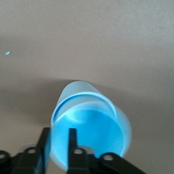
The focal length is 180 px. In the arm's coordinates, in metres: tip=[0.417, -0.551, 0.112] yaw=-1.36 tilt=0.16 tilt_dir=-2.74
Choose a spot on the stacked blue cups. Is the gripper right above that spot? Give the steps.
Stacked blue cups: pixel (90, 126)
Going straight down, the gripper lands at: (59, 139)
Error right in the picture ≈ 0.037 m
Error up in the picture ≈ -0.015 m (as if seen from straight overhead; perspective puts the point's pixel above the landing spot)
Picture right, in the arm's axes = (cos(yaw), sin(yaw)) = (cos(-1.36), sin(-1.36)) = (0.209, -0.978)
Picture up, in the arm's axes = (-sin(yaw), cos(yaw)) = (0.978, 0.209)
Move = error right × picture right + error up × picture up = 0.037 × (0.209, -0.978) + (-0.015) × (0.978, 0.209) = (-0.007, -0.039) m
Goal = tip + move = (0.417, -0.551) + (-0.007, -0.039) = (0.410, -0.590) m
Length of the move = √((-0.007)² + (-0.039)²) = 0.040 m
Lined up (within 0.02 m)? 0.040 ≥ 0.02, so no
